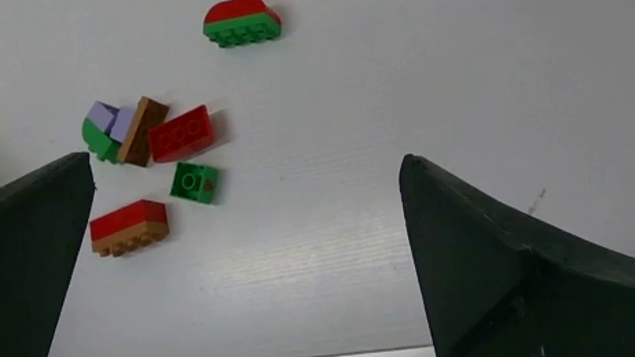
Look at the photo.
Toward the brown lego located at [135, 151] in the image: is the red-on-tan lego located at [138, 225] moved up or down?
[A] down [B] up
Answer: [B] up
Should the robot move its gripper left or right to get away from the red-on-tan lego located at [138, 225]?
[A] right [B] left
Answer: [A] right
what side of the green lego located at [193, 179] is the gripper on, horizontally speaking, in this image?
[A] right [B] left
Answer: [A] right
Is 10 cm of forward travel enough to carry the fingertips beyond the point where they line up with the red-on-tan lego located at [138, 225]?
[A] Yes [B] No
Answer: [B] No
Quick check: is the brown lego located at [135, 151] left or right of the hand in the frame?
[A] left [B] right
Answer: [A] left
